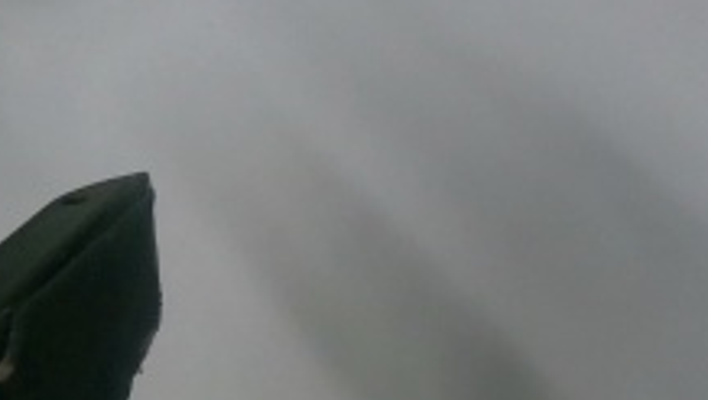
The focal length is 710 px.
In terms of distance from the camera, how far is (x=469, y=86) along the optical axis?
225 millimetres

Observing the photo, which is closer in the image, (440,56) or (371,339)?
(371,339)

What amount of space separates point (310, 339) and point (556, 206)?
83mm

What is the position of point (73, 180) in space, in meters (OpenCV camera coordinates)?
(-0.088, -0.006, 0.226)

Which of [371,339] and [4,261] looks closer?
[4,261]

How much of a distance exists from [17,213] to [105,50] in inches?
2.39

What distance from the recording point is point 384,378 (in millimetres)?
199

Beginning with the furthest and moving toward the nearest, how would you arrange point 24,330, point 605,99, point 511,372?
point 605,99, point 511,372, point 24,330

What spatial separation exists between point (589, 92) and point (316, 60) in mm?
89

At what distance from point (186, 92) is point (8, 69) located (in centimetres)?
6.3

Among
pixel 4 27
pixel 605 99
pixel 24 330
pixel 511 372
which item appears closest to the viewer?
pixel 24 330

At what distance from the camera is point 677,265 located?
0.20 m

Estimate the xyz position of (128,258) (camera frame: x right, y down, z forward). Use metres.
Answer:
(-0.026, 0.007, 0.084)

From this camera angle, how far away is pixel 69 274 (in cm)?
7.3

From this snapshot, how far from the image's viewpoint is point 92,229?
0.257 ft

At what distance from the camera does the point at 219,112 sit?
0.753 ft

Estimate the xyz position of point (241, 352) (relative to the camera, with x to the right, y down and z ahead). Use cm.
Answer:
(-3.2, 4.3, 20.5)

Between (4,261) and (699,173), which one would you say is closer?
(4,261)

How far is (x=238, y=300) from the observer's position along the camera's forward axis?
20.9 centimetres

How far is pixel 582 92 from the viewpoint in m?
0.22

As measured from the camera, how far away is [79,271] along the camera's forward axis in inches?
2.93

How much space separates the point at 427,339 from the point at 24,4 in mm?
181

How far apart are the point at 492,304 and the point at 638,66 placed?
0.09 meters
